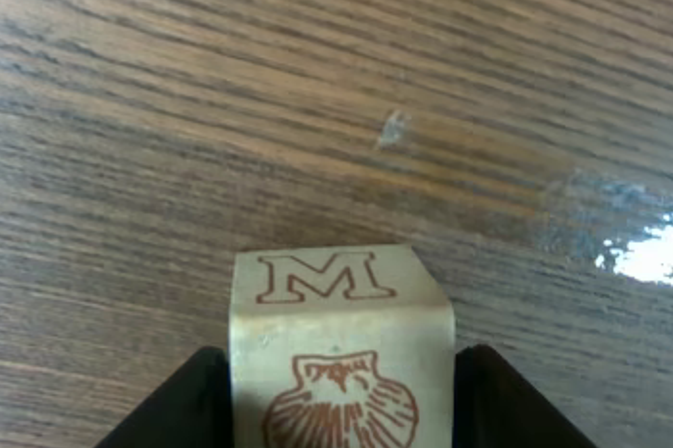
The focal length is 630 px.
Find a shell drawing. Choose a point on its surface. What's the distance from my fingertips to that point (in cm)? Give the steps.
Where the fingertips would meet: pixel (346, 380), depth ≈ 9.5 cm
Shell drawing: pixel (343, 418), depth ≈ 8.4 cm
Forward = object depth - fingertip depth = 8.4 - 9.5 = -1.1 cm
Right of the fingertips ≈ 0.0 cm
Down from the fingertips ≈ 0.1 cm
Distance = sqrt(forward^2 + right^2 + down^2) = sqrt((-1.1)^2 + 0.0^2 + 0.1^2) = 1.1 cm
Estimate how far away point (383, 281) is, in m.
0.094
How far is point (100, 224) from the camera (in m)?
0.105
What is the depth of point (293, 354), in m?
0.082
